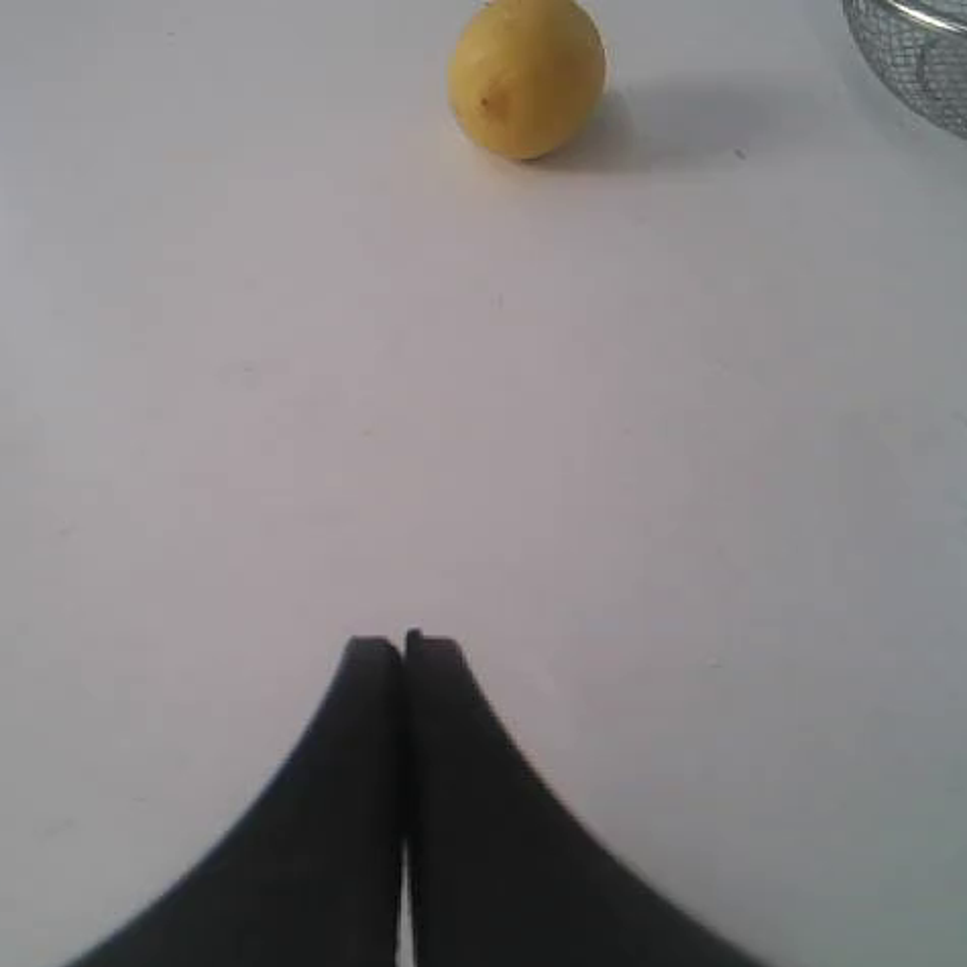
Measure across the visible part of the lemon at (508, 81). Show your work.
Real size ≈ 5.9 cm
Endpoints: (446, 81), (605, 81)
Size in the image = 605 - 446 = 159 px
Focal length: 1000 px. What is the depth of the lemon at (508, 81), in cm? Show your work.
Distance from the camera = focal length * real size / size in the image = 1000 * 5.9 / 159 = 37.1 cm
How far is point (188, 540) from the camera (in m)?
0.280
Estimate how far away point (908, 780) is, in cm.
22.1
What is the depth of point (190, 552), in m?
0.276
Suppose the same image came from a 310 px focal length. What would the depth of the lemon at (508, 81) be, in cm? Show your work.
Distance from the camera = focal length * real size / size in the image = 310 * 5.9 / 159 = 11.5 cm
